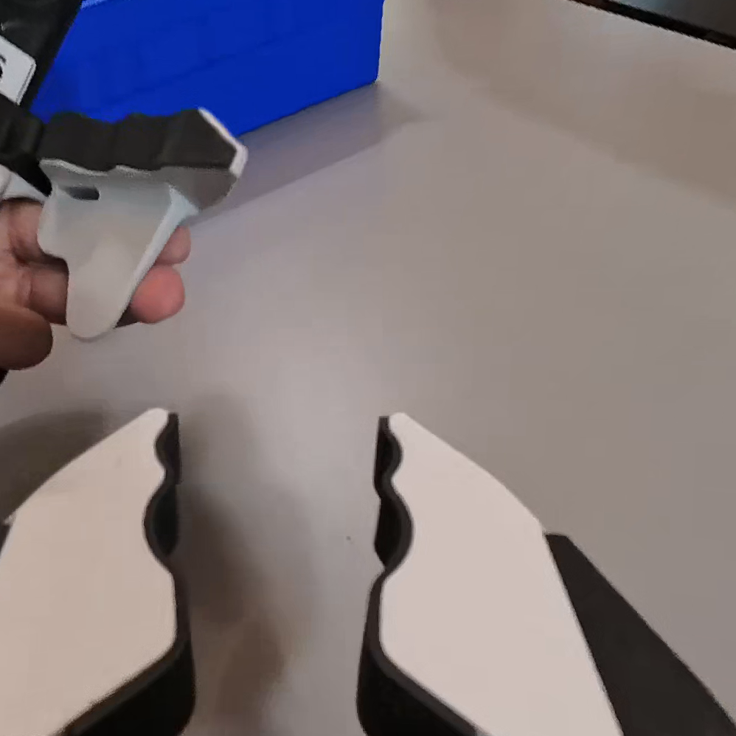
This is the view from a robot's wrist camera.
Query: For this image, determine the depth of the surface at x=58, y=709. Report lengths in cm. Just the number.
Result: 5.7
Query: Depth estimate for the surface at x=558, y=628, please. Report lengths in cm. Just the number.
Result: 7.8
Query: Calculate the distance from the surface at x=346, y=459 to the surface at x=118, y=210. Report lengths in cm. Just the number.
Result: 12.1
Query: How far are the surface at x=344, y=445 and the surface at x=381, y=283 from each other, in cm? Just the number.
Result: 10.6
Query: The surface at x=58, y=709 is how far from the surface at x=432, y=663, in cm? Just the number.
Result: 4.4
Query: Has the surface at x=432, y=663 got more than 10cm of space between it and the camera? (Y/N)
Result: N
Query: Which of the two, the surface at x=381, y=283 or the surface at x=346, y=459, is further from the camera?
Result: surface at x=381, y=283
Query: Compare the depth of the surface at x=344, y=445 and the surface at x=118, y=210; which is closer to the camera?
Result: surface at x=118, y=210
